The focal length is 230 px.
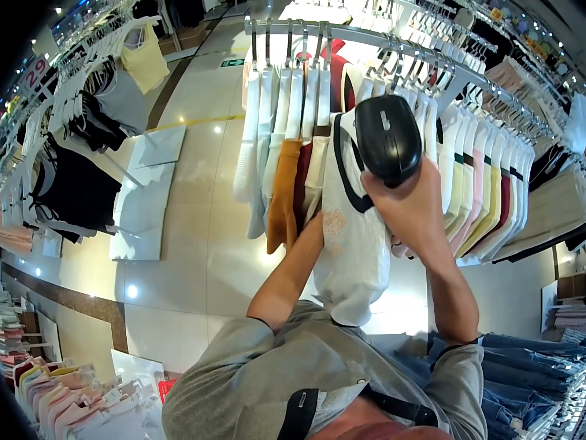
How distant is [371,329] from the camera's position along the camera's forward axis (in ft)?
4.72

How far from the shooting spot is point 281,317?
0.40 metres

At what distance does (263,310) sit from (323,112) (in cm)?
36.9

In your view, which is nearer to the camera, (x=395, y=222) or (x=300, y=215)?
(x=395, y=222)

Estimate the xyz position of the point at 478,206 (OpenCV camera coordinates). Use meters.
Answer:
(0.388, -0.037, 0.355)

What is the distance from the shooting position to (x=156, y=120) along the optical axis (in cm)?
211.6

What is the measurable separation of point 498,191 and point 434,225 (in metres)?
0.35

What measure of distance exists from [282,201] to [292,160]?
7.0 cm

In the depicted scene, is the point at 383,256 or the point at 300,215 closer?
the point at 383,256

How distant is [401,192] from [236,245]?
1.50 metres

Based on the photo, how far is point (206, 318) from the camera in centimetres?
146.3

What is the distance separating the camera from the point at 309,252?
42.6cm

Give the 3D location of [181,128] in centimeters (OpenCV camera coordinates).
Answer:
(-115.6, -93.9, 196.5)

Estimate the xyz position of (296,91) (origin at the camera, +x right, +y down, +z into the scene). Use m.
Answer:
(0.001, -0.211, 0.326)

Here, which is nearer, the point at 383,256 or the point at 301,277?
the point at 383,256

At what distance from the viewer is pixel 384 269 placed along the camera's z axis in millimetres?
219

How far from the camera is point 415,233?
0.20 meters

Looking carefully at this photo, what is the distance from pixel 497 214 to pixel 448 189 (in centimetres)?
16.4

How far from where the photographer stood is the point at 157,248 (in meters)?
1.58

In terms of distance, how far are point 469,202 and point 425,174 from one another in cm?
27.5

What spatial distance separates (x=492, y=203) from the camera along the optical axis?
34.8 cm
